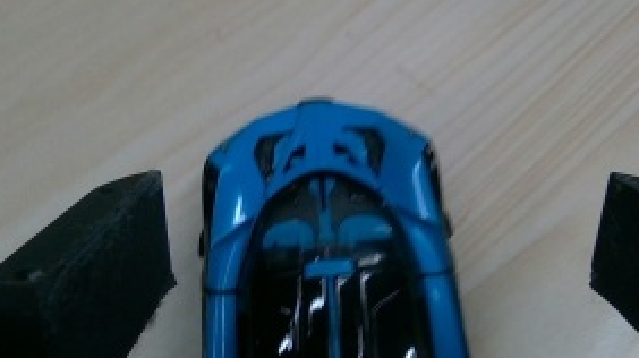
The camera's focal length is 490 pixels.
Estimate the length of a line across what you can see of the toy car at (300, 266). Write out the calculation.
Real size ≈ 6.1 cm
Opposite edges: (205, 266), (452, 266)
Size in the image = 452 − 205 = 247 px
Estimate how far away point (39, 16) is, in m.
0.207
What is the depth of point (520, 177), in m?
0.164
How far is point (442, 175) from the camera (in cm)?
16.5
